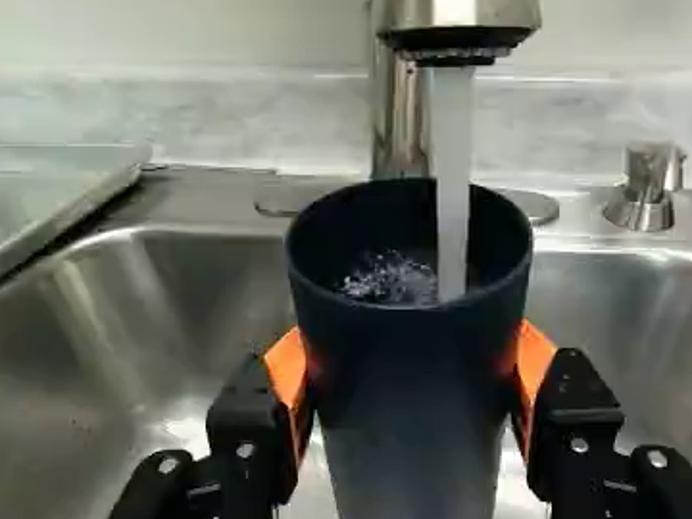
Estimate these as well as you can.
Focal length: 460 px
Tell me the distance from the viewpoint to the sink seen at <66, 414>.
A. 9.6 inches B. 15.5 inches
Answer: B
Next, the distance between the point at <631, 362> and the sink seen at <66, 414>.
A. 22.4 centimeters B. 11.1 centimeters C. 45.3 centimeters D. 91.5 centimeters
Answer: C
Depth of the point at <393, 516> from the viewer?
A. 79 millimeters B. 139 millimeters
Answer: B
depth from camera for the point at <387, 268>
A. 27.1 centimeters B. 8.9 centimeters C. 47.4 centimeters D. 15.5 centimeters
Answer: D
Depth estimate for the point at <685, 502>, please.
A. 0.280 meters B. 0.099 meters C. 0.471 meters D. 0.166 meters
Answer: B
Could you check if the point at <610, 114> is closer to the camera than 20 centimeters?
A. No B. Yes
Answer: A
